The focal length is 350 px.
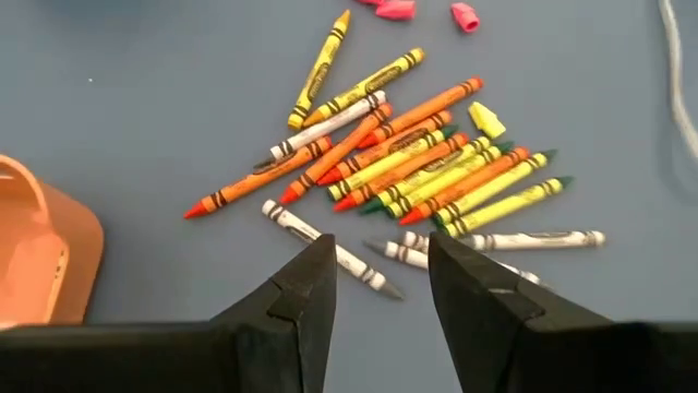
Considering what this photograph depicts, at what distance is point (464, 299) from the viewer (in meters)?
0.08

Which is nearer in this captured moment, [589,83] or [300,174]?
[300,174]

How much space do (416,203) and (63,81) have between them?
22.4 centimetres

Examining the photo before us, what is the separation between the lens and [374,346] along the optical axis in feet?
0.61

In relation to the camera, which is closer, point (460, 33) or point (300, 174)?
point (300, 174)

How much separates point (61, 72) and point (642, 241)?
1.207 feet

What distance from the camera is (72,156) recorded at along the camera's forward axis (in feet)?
0.67

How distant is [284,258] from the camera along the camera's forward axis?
19.6 cm

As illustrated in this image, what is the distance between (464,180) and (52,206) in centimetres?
20.0

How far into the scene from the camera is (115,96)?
214mm

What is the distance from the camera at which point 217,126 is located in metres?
0.21

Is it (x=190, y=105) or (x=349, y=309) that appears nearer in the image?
(x=349, y=309)

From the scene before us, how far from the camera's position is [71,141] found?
0.20 meters

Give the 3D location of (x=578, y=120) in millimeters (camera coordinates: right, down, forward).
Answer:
(150, -49, 232)

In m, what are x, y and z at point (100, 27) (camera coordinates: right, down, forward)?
(-0.159, -0.107, 0.226)

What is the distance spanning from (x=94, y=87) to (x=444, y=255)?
0.763ft

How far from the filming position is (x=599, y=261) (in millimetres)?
208

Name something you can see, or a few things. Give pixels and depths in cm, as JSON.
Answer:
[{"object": "white crayon", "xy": [351, 263], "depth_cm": 19.2}]
